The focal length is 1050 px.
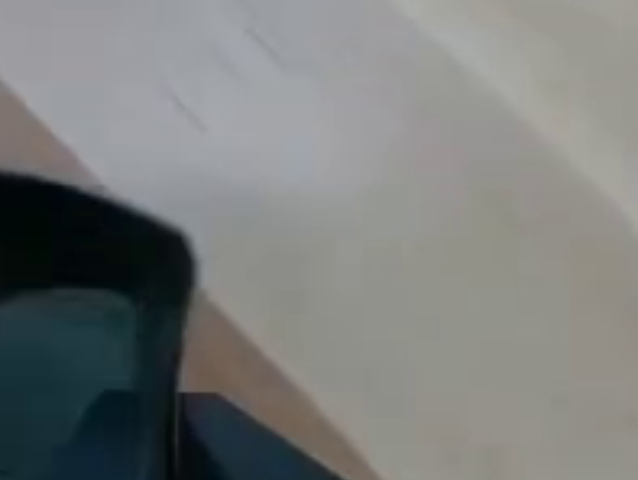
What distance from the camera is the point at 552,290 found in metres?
0.138

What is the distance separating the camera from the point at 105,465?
8.3 cm

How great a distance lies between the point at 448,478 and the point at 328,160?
0.143 feet

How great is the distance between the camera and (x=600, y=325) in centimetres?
13.8

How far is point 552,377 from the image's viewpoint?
0.139 metres

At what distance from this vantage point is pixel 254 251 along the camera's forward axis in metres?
0.144

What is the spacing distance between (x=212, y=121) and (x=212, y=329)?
2.8 centimetres

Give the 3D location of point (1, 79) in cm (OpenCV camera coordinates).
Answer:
(-4.6, -2.4, 14.7)

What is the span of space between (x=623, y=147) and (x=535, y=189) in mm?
11

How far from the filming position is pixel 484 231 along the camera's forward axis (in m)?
0.139

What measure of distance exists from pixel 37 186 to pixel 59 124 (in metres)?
0.010

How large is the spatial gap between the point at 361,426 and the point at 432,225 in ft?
0.091

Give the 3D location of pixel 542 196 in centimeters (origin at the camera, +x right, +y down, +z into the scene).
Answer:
(2.6, -0.5, 13.8)

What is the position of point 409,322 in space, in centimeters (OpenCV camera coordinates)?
(1.1, 1.1, 14.1)

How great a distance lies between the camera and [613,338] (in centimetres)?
13.8

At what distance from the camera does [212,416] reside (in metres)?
0.097

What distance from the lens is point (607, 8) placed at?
136mm
